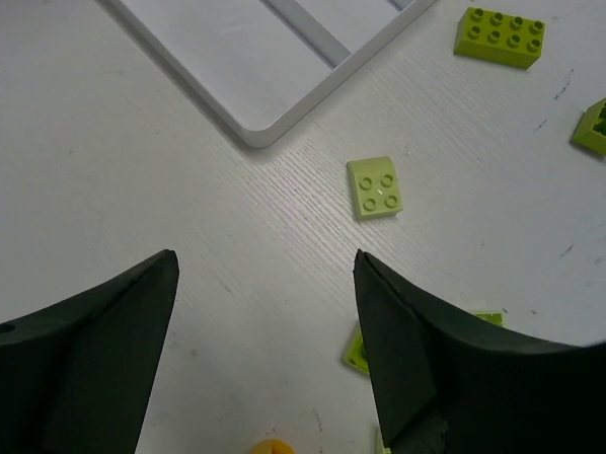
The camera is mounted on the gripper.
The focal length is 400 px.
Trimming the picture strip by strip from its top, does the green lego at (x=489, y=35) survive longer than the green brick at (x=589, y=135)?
no
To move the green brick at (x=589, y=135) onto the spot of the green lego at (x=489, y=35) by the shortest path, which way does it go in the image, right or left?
left
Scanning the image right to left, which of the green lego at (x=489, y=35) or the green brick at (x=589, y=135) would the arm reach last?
the green lego
